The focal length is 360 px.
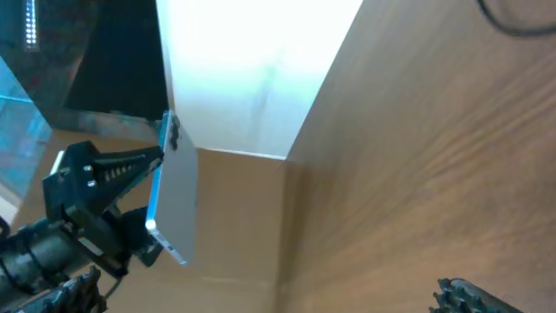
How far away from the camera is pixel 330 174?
67.5 centimetres

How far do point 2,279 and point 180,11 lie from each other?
574 millimetres

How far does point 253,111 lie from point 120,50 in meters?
0.358

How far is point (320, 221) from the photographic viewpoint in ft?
2.271

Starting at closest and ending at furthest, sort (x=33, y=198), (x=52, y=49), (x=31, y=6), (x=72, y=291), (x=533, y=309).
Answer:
(x=72, y=291)
(x=533, y=309)
(x=31, y=6)
(x=52, y=49)
(x=33, y=198)

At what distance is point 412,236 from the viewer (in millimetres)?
360

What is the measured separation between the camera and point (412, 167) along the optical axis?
38.3 centimetres

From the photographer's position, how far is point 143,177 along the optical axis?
305mm

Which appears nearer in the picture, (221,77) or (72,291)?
(72,291)

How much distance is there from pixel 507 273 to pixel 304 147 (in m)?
0.722

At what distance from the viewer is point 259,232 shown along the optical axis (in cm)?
107.1

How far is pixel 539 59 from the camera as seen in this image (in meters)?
0.242

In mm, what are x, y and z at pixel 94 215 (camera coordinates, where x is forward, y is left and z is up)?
(282, 146, -47)

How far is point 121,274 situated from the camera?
1.118 feet

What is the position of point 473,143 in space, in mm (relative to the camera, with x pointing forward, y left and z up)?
(294, -158, 10)

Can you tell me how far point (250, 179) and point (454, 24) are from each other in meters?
0.872

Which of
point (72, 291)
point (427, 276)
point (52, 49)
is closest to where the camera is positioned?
point (72, 291)

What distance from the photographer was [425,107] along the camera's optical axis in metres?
0.376

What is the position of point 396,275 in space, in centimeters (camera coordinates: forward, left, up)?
(37.7, -12.4, -12.5)

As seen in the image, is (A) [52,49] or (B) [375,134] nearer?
(B) [375,134]

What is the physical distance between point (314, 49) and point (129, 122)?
648mm

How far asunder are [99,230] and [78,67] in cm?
77.7
